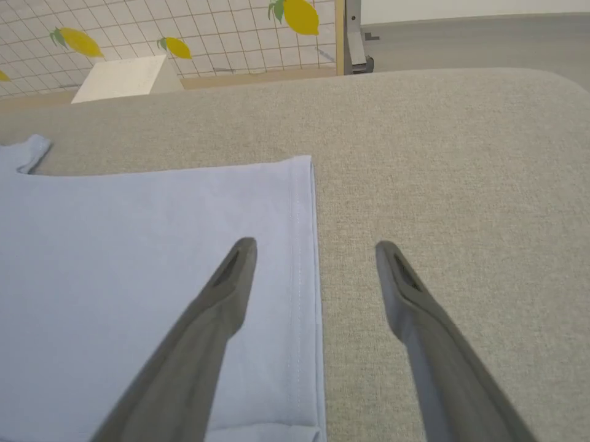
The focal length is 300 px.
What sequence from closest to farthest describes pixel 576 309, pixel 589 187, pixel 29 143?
pixel 576 309 < pixel 589 187 < pixel 29 143

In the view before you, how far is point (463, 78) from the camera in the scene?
336 millimetres

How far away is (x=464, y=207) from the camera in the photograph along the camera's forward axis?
0.797 feet

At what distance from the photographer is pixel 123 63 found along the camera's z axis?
838 mm

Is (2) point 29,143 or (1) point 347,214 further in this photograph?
(2) point 29,143

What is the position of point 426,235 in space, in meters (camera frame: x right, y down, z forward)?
(0.103, 0.011, 0.233)

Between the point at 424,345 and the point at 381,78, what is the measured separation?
350mm

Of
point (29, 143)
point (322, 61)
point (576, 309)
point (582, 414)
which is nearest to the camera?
point (582, 414)

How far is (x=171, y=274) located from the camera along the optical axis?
24.1cm

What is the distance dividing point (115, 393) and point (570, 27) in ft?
4.521

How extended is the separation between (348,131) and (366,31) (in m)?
0.828

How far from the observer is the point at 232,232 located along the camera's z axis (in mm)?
252

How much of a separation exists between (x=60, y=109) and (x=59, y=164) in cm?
12.0

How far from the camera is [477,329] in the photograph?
19.9cm

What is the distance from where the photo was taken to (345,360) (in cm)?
19.8

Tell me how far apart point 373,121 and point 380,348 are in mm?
217

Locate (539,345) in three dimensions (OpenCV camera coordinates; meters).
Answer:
(0.162, 0.083, 0.191)

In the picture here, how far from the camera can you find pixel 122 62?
2.751 feet

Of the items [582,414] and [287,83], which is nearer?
[582,414]

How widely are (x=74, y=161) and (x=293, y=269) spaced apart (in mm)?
271

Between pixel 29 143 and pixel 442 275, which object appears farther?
pixel 29 143

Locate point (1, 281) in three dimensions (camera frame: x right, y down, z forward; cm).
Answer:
(-25.2, 5.2, 25.9)

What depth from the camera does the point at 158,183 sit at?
0.290 metres
